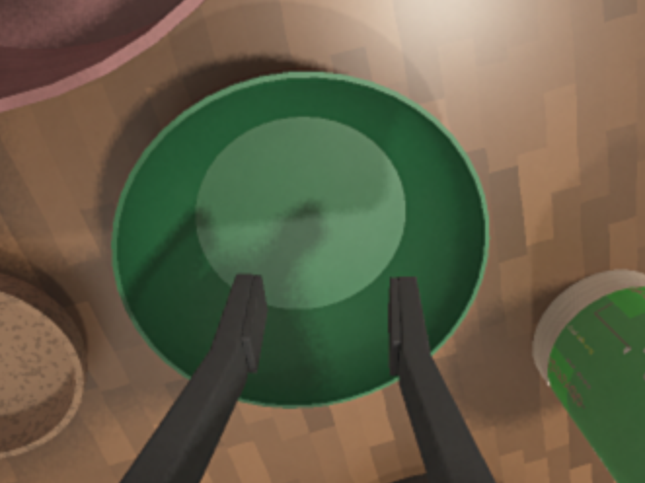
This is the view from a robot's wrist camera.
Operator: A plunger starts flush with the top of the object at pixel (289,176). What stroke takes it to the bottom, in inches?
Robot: 1.3
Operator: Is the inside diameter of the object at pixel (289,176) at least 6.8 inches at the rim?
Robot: Nope
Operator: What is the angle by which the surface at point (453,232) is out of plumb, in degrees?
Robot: 29
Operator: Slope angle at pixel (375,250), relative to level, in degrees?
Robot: 0
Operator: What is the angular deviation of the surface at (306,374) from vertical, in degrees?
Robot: 25
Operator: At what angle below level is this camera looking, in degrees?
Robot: 64
